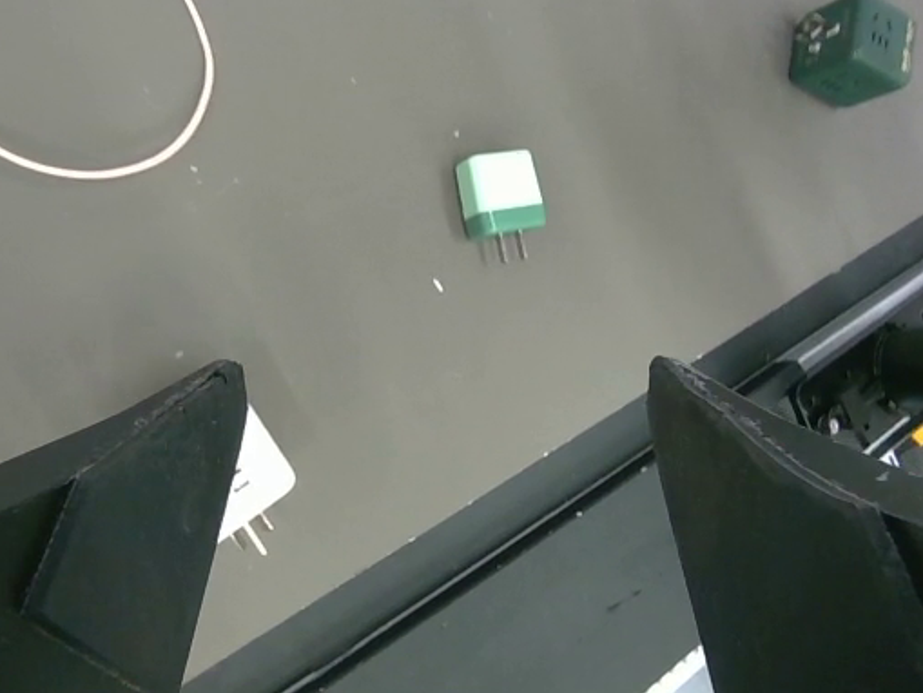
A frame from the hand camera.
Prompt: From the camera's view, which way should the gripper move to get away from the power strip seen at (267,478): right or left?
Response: Right.

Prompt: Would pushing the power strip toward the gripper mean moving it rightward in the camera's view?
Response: Yes.

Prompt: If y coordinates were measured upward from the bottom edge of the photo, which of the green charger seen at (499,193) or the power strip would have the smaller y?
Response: The power strip.

